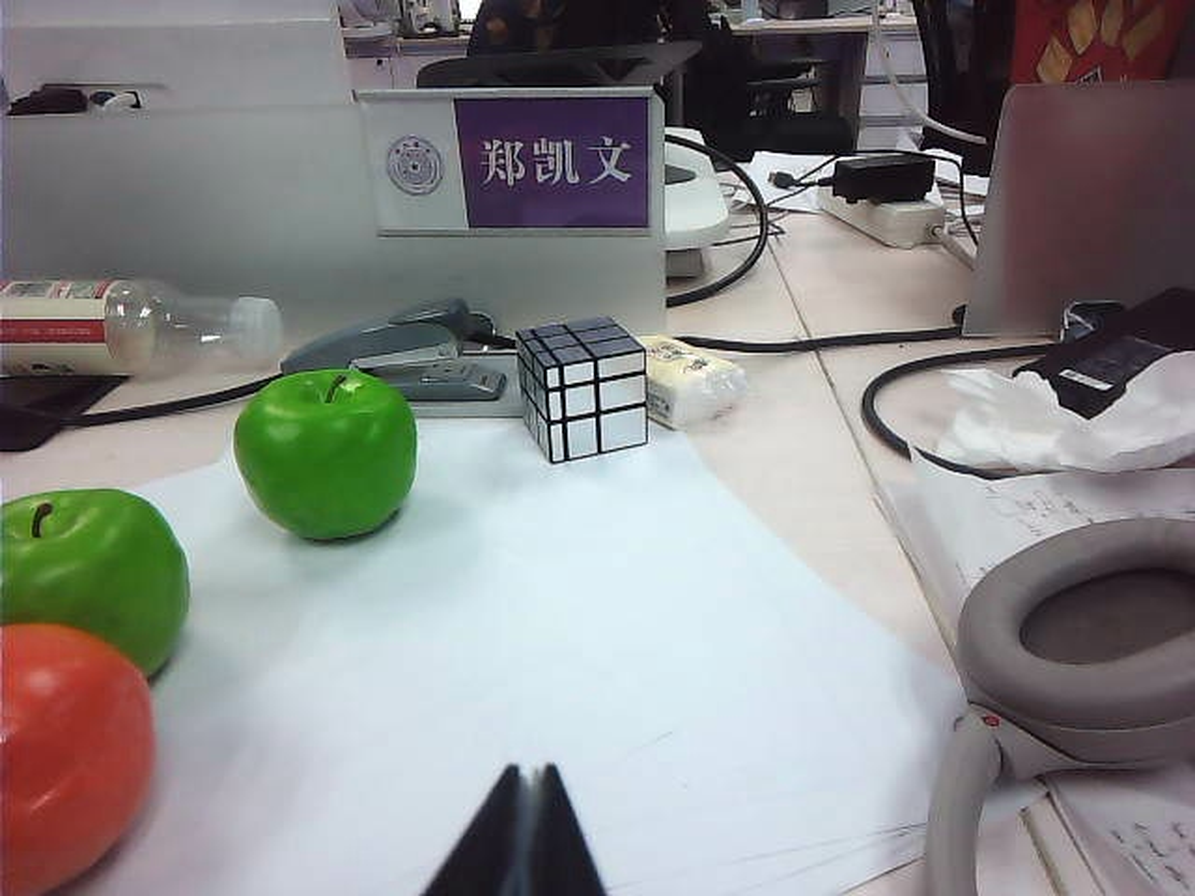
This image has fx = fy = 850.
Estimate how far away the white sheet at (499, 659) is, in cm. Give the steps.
Actual span ≈ 29.0 cm
Endpoints: (176, 659), (923, 659)
Apparent span = 923 - 176 = 747 px
Depth = focal length × actual span / apparent span = 850 × 29.0 / 747 = 33.0 cm
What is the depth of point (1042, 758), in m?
0.259
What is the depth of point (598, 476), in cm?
44.9
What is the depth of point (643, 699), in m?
0.310
